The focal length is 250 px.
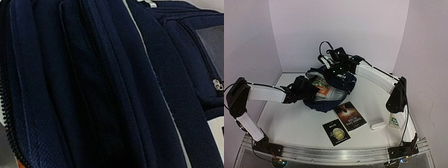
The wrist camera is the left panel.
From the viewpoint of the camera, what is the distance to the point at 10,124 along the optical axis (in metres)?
0.086

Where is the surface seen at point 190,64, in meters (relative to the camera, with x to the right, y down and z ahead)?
(0.090, -0.021, 0.279)

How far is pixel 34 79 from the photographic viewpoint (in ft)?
0.320

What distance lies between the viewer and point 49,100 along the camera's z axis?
0.328ft

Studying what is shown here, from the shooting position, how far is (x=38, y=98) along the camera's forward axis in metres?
0.094

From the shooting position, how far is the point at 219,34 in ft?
1.058

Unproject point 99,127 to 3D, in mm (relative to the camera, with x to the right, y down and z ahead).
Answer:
(-6, 20, 118)

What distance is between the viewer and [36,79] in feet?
0.321

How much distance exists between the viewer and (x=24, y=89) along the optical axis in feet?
0.301

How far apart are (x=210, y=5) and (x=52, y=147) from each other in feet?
1.391

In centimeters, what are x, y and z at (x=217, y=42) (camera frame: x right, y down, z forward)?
(14.2, -5.3, 31.3)

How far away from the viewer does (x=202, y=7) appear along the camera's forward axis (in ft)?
1.440

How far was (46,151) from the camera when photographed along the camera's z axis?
8.5 cm

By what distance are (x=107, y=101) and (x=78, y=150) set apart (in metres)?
0.032
